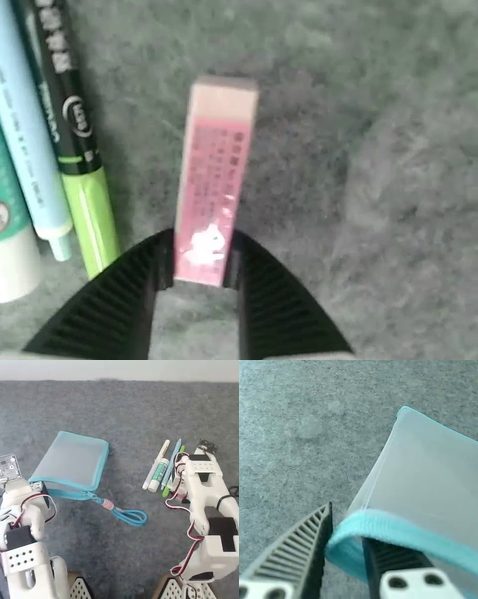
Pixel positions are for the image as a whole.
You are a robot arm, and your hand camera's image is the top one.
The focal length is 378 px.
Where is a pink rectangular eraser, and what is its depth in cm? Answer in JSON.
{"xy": [218, 166], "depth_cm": 10.6}
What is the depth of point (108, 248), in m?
0.124
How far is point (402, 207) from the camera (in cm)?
12.0
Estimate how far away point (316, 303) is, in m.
0.096
